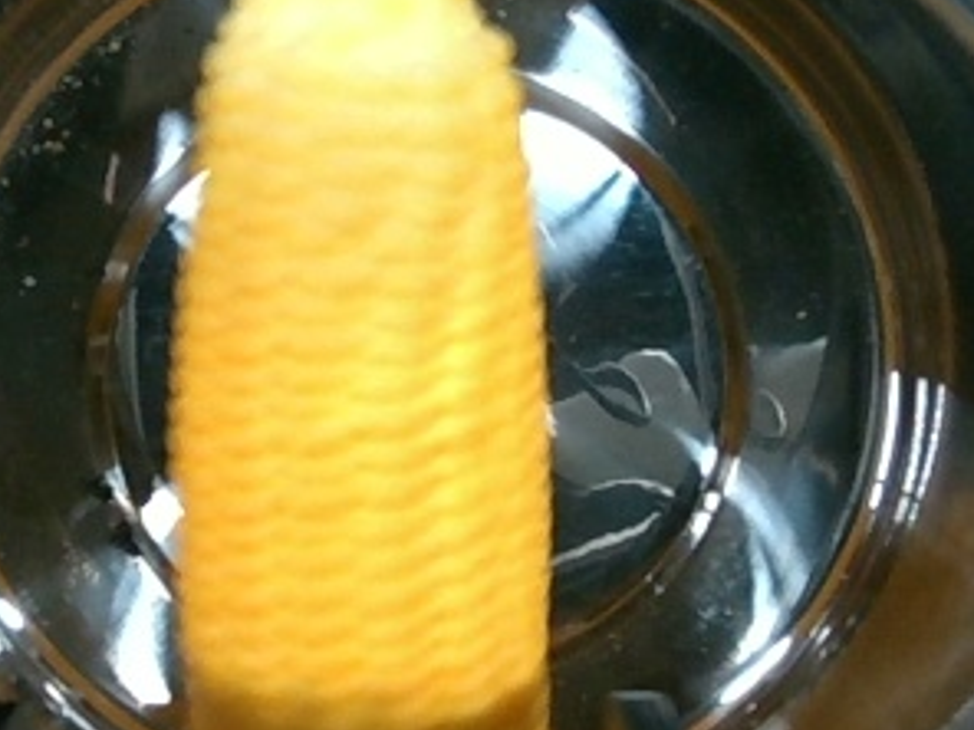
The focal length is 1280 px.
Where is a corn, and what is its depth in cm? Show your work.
Location: (353, 468)
Edge pixels: (172, 396), (547, 396)
Span in pixels = 547 - 172 = 375 px
True span ~ 4.7 cm
Depth = focal length * true span / span in pixels = 1280 * 4.7 / 375 = 16.0 cm
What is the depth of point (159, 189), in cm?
23.9
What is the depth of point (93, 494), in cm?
25.2
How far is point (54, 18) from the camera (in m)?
0.190
